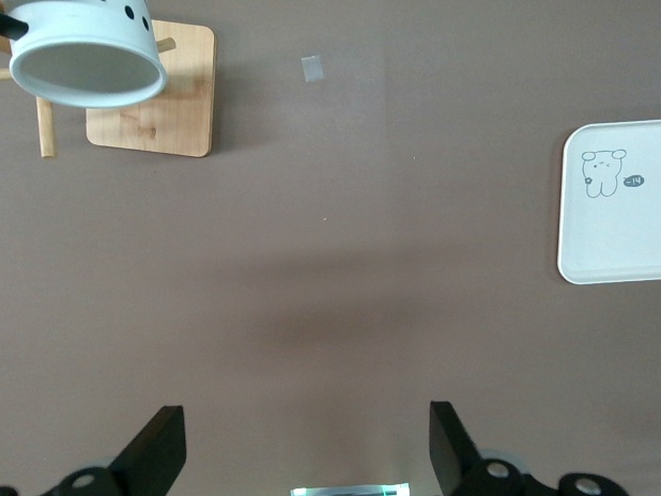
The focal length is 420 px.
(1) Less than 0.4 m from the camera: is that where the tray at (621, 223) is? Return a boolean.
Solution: False
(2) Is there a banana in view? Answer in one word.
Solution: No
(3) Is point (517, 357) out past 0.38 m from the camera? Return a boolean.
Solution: True
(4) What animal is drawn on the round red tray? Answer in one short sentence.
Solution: The tray is white and rectangular rather than round and red, and its drawing looks like a bear or dog.
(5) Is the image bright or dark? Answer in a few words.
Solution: Moderately lit, slightly dim
